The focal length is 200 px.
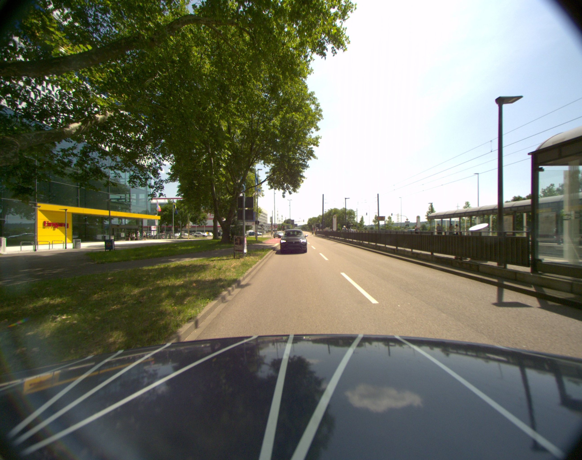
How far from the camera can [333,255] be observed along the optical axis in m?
13.1

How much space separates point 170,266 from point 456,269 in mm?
11407

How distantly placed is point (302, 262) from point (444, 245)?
602 centimetres

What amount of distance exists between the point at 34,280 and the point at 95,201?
2023 inches

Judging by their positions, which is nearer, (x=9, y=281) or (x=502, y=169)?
(x=502, y=169)

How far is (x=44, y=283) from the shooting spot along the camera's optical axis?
7.26 metres

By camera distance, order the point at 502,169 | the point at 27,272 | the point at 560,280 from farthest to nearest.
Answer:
1. the point at 27,272
2. the point at 502,169
3. the point at 560,280

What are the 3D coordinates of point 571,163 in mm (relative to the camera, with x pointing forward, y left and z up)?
(4090, -5591, 1382)

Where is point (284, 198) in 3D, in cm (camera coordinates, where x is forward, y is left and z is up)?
(2177, 83, 359)

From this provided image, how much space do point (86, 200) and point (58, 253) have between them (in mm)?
36291

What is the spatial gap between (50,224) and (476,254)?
41598 millimetres

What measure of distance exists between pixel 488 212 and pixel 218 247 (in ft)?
77.0

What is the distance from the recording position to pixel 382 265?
9129mm

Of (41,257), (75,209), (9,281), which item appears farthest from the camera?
(75,209)

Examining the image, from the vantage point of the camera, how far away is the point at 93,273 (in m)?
8.80

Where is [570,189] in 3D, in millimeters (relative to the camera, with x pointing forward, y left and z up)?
(4187, -5698, 866)

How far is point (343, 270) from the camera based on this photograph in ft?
27.2

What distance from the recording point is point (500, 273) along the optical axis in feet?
18.2

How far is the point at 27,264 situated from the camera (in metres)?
12.0

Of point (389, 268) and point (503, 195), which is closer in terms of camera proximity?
point (503, 195)

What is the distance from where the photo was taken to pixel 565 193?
4709 millimetres

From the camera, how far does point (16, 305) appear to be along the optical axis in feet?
13.9

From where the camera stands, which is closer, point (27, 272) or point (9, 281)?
point (9, 281)
